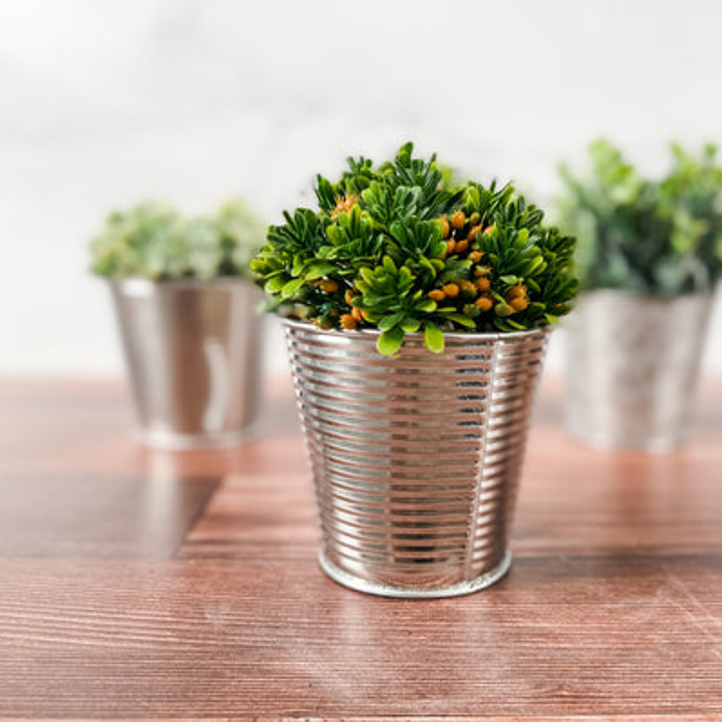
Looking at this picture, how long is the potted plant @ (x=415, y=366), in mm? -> 124
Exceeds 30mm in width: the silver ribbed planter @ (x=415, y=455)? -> Yes
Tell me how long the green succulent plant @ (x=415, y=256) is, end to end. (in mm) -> 83
